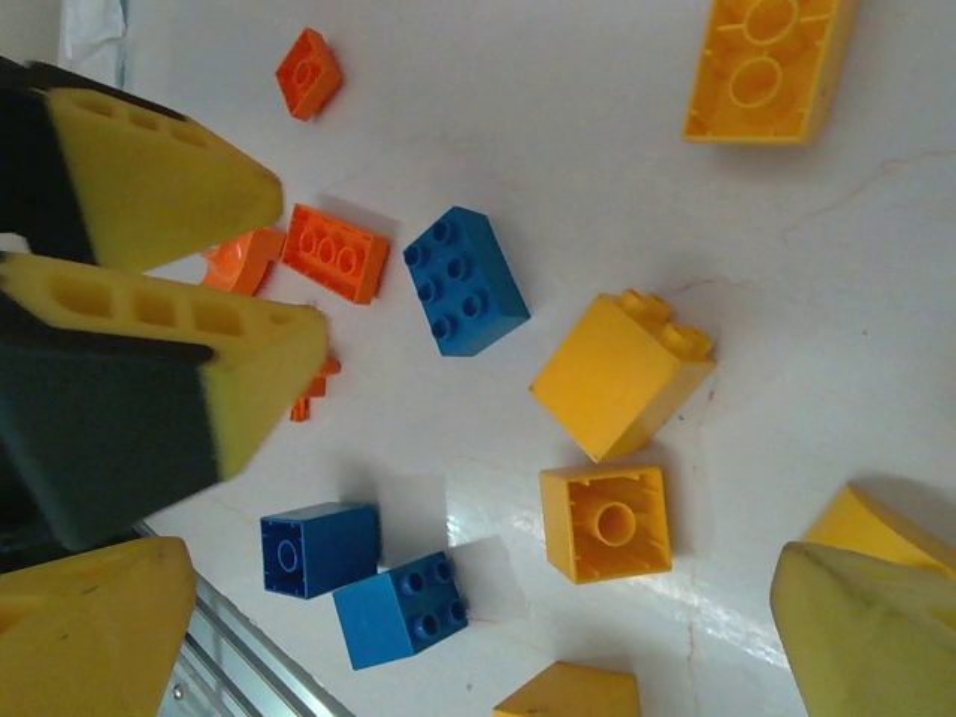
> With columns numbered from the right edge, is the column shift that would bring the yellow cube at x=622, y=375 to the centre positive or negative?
positive
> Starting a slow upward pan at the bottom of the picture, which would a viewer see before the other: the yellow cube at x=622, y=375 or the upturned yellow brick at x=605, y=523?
the upturned yellow brick
